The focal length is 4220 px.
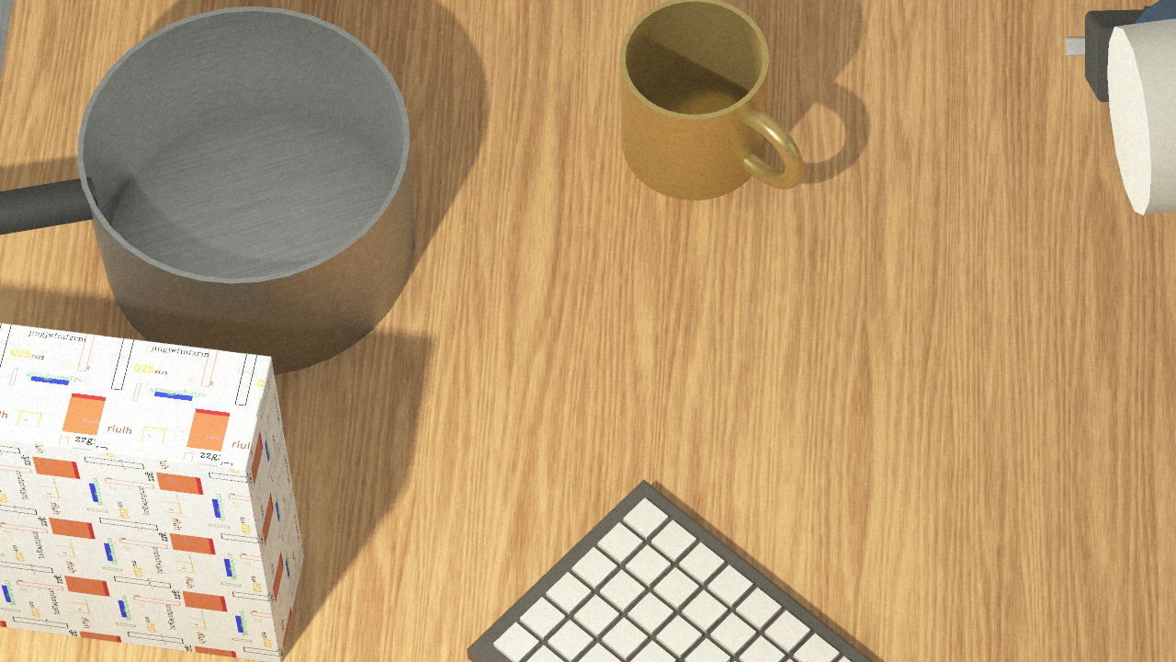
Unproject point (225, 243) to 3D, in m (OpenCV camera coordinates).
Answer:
(-0.191, -0.046, 2.227)

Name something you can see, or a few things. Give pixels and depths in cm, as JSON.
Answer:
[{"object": "mug", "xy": [700, 102], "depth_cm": 226.7}]

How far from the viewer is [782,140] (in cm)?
218.1

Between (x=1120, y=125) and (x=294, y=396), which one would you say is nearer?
(x=1120, y=125)

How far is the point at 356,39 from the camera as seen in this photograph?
218.2 cm

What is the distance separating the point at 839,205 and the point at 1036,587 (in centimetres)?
24.7

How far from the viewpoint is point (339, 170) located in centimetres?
224.9

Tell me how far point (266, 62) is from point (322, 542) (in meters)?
0.268

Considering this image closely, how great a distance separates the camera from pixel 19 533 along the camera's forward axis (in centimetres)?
202.4

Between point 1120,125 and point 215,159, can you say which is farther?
point 215,159

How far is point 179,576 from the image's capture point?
2.037 m

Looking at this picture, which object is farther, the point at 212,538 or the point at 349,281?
the point at 349,281

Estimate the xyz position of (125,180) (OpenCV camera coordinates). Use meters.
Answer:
(-0.246, -0.080, 2.242)

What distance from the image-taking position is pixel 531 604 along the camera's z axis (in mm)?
2100

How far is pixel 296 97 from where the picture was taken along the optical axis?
225.3cm

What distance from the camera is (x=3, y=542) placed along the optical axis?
80.09 inches

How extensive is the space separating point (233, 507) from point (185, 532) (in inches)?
1.64

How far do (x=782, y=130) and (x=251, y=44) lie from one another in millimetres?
284
